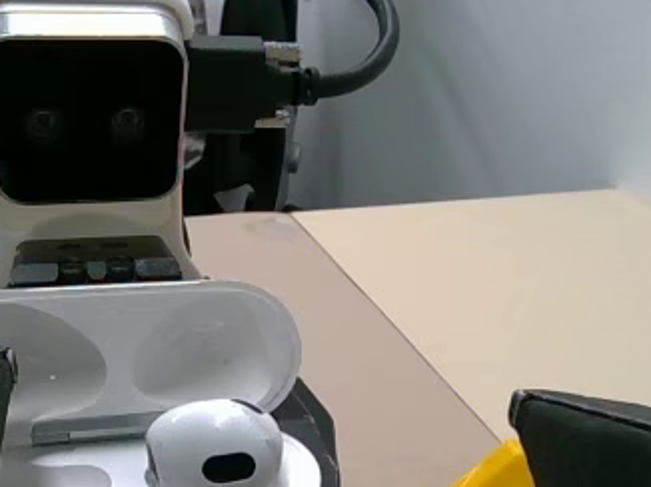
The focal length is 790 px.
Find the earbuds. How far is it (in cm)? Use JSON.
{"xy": [214, 450], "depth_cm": 10.7}
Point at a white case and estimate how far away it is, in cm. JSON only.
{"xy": [134, 474], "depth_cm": 11.7}
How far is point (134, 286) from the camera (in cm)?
14.0
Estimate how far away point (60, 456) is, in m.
0.124
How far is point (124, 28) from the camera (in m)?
0.142
